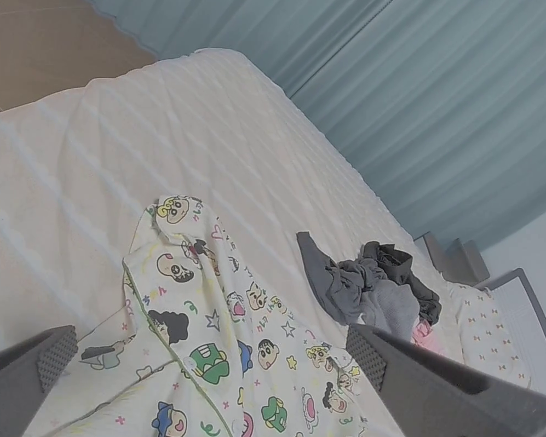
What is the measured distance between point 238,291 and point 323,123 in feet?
4.303

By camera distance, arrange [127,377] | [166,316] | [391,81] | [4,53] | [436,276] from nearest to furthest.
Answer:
[127,377], [166,316], [4,53], [391,81], [436,276]

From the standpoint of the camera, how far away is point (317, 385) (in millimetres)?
437

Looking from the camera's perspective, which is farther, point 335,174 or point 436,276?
point 436,276

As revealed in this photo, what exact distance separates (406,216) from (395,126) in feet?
1.973

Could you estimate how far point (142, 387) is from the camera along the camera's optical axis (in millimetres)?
238

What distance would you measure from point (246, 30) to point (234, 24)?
6.8cm

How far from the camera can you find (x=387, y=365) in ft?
0.264

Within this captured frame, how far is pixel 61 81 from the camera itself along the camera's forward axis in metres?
0.834

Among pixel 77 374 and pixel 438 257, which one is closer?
pixel 77 374

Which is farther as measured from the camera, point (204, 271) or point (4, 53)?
point (4, 53)

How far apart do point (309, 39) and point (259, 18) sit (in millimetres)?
269

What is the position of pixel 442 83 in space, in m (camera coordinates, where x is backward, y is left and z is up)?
(-1.280, -0.888, 0.648)

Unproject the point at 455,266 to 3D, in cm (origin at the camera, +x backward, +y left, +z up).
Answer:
(-182.5, -124.6, -33.7)

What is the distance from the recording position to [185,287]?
1.113 feet

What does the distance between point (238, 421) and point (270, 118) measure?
2.652 feet

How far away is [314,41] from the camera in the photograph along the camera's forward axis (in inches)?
49.30

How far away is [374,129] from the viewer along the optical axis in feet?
4.878

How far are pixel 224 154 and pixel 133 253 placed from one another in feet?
1.079

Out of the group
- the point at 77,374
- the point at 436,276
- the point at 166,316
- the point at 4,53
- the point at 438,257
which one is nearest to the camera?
the point at 77,374

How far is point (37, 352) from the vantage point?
0.196 ft

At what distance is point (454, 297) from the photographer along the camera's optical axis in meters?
1.427

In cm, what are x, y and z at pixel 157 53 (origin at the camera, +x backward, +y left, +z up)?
(-138.0, 63.5, 95.8)
